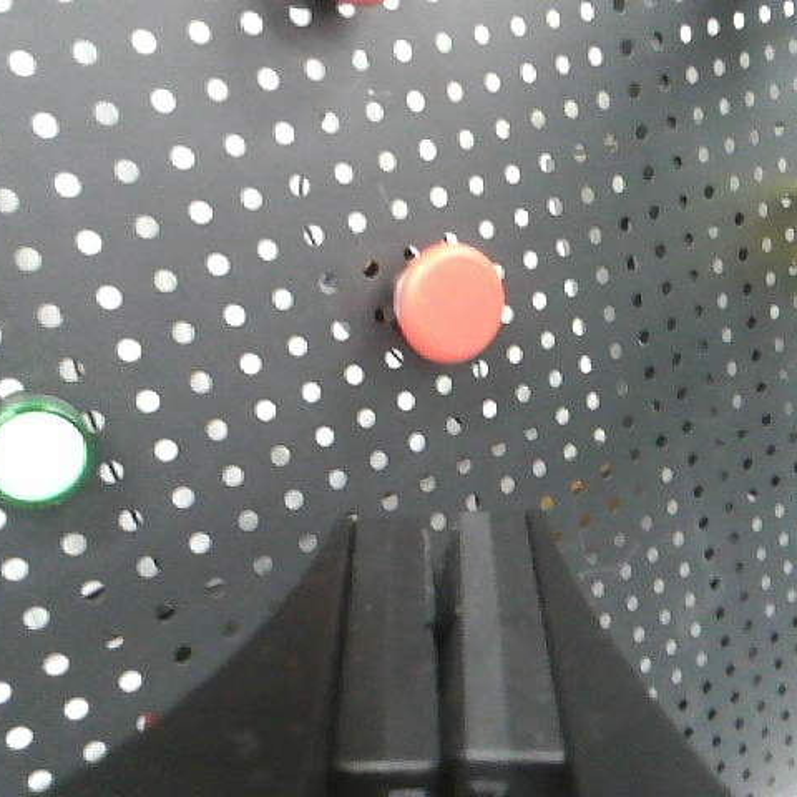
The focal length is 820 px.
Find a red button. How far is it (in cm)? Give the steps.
Location: (450, 289)
Opposite edges: (449, 244), (449, 362)
Apparent size = 362 - 244 = 118 px
Real size ~ 3.8 cm
Distance = focal length * real size / apparent size = 820 * 3.8 / 118 = 26.4 cm
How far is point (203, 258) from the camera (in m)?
0.25
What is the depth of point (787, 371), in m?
0.38
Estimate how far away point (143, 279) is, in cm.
24.1
